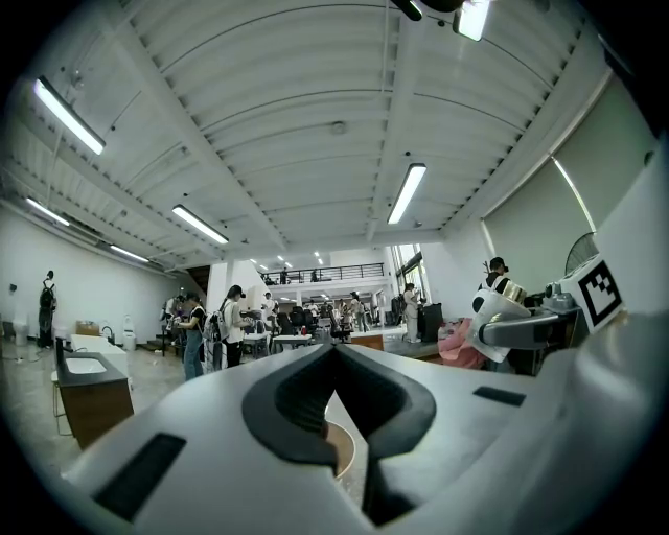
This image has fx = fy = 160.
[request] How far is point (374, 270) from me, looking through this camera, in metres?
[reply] Approx. 6.48 m.
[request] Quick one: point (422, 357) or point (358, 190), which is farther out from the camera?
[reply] Point (422, 357).
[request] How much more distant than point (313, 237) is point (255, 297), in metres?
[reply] Approx. 1.24 m.
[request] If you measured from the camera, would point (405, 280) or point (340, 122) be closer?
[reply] Point (340, 122).
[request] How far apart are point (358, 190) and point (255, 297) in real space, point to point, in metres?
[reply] Approx. 4.50 m.
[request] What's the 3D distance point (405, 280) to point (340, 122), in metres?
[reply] Approx. 6.01 m.
